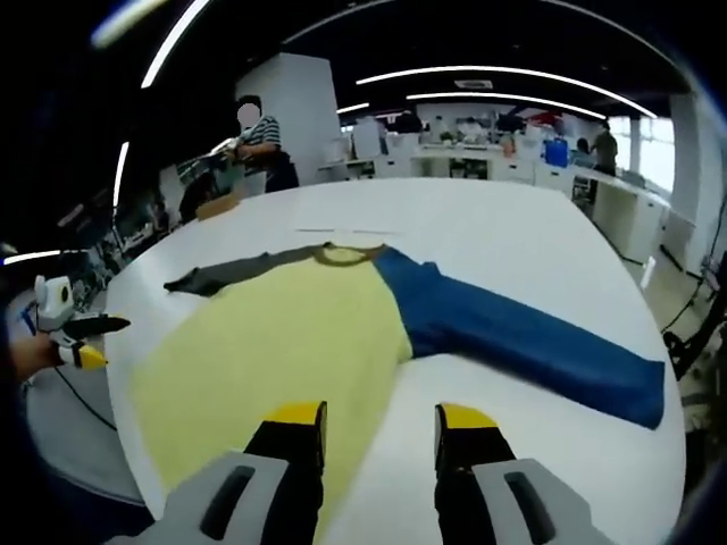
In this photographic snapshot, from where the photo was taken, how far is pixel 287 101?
205.5cm

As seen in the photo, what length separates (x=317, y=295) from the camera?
1.038 ft

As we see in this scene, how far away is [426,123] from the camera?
4708 millimetres

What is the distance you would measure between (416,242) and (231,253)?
45.4 centimetres

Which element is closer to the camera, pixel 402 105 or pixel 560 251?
pixel 560 251

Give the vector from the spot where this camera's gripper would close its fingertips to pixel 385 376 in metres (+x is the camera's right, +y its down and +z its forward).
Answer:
(-0.002, 0.019, 0.073)

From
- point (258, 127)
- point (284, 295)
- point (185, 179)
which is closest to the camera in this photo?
point (284, 295)

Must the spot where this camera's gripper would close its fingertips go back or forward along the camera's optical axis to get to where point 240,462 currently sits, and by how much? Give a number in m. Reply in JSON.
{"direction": "back", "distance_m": 0.076}

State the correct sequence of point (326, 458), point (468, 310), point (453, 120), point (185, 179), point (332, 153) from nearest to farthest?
point (326, 458) → point (468, 310) → point (332, 153) → point (185, 179) → point (453, 120)

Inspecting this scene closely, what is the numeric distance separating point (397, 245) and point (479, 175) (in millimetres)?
4595

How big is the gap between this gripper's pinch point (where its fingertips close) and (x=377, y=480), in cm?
7.5

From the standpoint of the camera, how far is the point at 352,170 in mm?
3035

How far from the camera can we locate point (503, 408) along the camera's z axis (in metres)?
0.157

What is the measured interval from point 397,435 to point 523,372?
0.404 ft

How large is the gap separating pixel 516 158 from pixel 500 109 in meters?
4.135

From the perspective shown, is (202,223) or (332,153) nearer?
(202,223)

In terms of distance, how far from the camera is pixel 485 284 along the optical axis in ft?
0.954

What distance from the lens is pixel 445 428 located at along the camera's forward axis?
0.267ft

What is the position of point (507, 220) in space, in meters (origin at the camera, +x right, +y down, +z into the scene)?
(0.292, -0.156, 0.460)

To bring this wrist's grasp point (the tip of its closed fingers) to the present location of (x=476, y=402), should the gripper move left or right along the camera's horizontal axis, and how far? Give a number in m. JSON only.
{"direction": "right", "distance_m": 0.070}

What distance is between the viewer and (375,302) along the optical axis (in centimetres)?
28.7

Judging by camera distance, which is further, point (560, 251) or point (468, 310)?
point (560, 251)

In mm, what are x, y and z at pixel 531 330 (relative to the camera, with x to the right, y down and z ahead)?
(160, 41, 208)

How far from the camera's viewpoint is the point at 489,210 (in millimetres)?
523

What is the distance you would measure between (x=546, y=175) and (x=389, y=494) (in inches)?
92.82

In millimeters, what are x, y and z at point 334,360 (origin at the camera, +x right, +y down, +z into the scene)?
(-39, 67, 225)

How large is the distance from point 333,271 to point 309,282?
0.040 m
